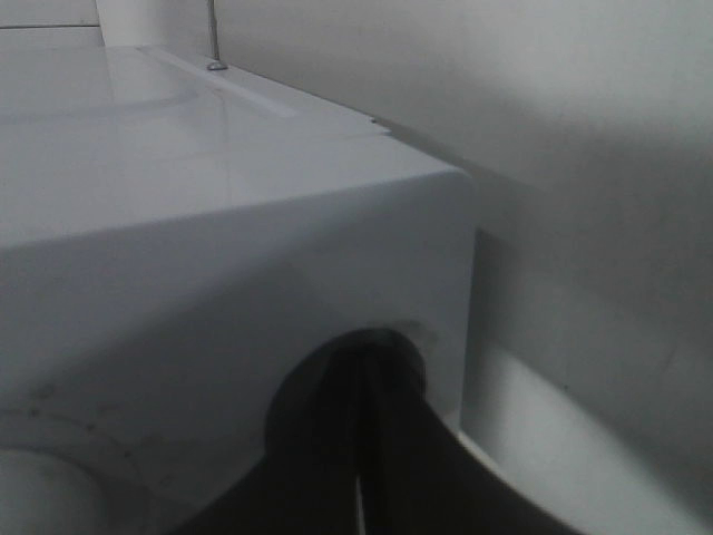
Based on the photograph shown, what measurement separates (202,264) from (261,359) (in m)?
0.020

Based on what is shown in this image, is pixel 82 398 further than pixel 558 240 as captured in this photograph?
No

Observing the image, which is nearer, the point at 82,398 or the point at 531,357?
the point at 82,398

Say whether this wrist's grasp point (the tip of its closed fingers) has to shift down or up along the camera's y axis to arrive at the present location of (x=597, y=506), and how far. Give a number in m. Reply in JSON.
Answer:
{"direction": "down", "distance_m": 0.023}

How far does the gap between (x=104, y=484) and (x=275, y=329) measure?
0.113 feet

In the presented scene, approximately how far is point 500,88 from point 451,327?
0.052 metres

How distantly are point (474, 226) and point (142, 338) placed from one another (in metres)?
0.062

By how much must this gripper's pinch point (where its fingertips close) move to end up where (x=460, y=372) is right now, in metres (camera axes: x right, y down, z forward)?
(0.022, -0.004, -0.001)

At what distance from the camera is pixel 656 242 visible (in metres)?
0.093

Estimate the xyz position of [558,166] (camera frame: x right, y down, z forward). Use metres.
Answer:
(0.039, -0.015, 0.109)

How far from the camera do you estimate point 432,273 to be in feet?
0.349

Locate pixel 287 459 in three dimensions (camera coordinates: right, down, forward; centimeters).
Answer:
(-0.9, 2.9, 7.6)

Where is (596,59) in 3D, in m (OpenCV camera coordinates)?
(0.041, -0.032, 0.097)

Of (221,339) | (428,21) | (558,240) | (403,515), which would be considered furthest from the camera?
(428,21)

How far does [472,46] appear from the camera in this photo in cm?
12.5

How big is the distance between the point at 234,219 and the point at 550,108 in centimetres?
6.5

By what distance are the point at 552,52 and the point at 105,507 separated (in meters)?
0.109

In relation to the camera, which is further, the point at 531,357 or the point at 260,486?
the point at 531,357

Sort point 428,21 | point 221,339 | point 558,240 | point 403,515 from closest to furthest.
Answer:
point 403,515, point 221,339, point 558,240, point 428,21

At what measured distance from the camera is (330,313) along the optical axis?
0.320ft

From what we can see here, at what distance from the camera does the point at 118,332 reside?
8.1 centimetres

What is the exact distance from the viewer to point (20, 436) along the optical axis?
0.259ft

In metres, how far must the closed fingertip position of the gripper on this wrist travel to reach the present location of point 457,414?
0.023

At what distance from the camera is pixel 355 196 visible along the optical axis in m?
0.094

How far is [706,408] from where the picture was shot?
0.297ft

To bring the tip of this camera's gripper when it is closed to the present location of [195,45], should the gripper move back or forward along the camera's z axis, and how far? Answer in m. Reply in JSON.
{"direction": "forward", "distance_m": 0.225}

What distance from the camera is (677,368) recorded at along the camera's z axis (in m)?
0.094
